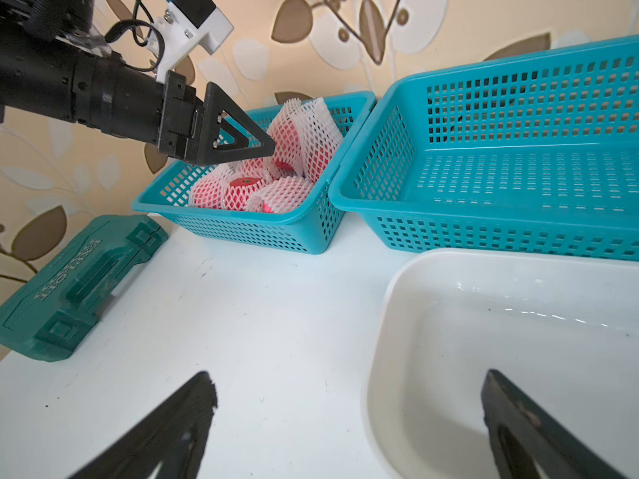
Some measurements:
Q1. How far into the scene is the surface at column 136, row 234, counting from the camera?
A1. 51.9 cm.

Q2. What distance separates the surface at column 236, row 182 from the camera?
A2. 41.4 cm.

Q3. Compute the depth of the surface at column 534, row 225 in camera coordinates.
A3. 16.9 cm.

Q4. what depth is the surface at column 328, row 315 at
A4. 30.6 cm.

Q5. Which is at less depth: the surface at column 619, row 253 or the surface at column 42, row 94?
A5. The surface at column 619, row 253.

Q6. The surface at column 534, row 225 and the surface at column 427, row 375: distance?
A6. 14.3 cm.

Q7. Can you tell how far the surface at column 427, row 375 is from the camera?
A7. 22.9 cm.

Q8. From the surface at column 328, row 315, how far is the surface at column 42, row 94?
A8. 30.2 cm.

